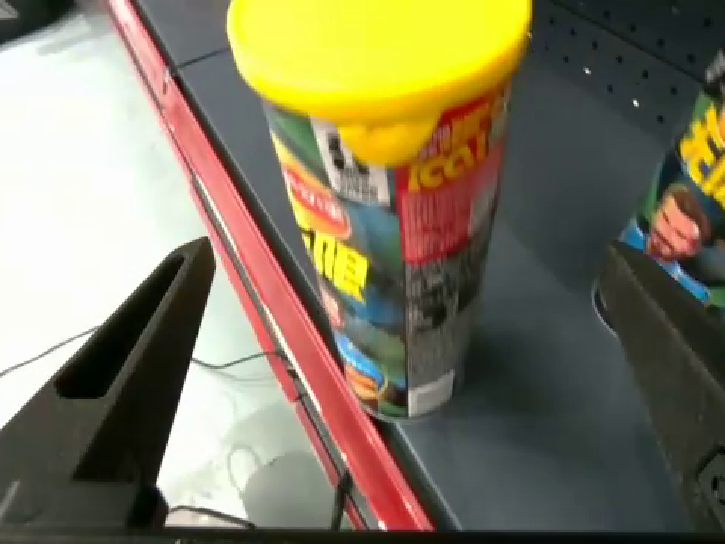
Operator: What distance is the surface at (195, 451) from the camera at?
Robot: 119.6cm
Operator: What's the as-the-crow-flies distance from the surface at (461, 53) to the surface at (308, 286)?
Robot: 23.2cm
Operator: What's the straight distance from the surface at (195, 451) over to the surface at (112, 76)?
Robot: 166.6cm
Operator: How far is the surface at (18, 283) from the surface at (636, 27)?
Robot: 174.9cm
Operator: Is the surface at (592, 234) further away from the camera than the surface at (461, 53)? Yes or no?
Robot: yes
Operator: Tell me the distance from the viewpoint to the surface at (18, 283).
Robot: 154.2cm
